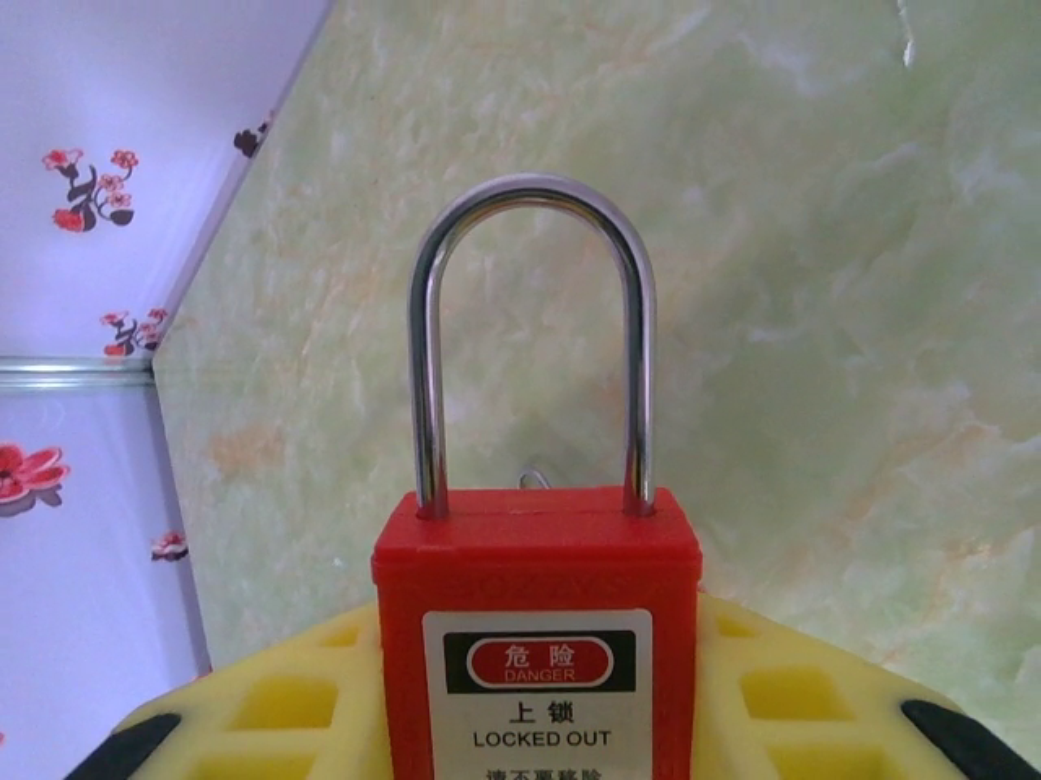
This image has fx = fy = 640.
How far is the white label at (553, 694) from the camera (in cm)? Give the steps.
Real span: about 2.7 cm
Endpoints: (428, 694), (651, 694)
Span in pixels = 651 - 428 = 223 px
Distance = focal length * real span / span in pixels = 640 * 2.7 / 223 = 7.7 cm
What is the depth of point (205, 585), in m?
0.647
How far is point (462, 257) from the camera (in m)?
0.352
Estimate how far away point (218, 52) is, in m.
0.485
